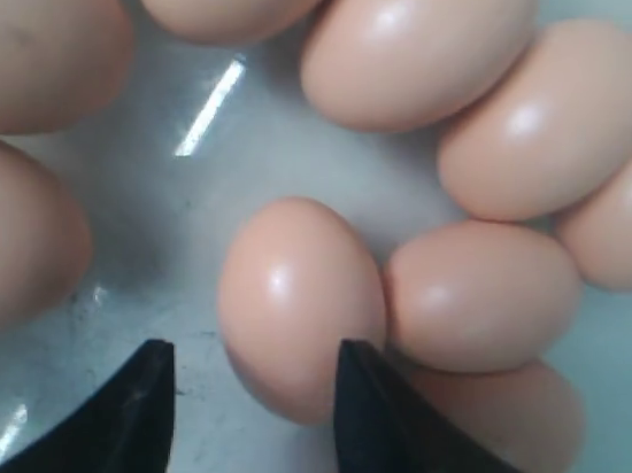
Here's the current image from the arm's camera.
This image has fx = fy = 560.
gripper tip distance to the single egg at pixel 300,304: 18 mm
